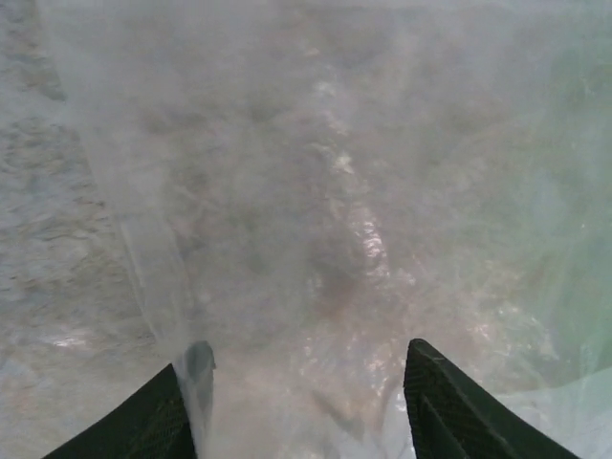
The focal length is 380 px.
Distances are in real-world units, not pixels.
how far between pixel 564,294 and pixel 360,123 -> 101 mm
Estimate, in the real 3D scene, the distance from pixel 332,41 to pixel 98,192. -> 73 mm
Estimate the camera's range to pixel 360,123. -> 107 mm
